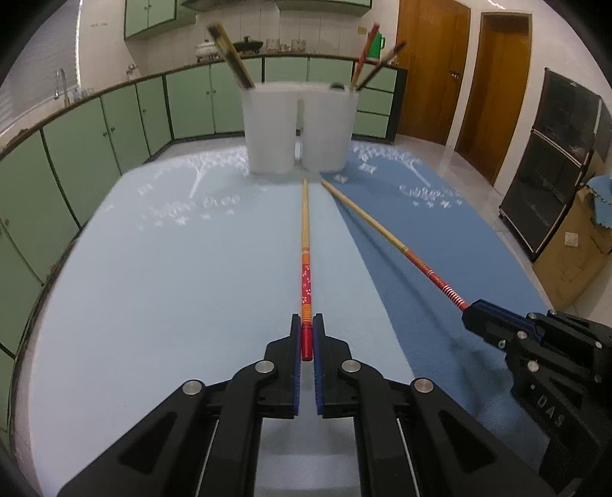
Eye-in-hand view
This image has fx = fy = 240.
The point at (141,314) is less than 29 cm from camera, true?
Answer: yes
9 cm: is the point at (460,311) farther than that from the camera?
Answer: yes
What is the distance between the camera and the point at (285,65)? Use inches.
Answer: 55.3
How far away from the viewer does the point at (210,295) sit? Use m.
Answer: 0.172
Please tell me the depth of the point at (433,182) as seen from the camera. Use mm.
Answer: 330
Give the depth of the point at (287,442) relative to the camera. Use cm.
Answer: 10.5
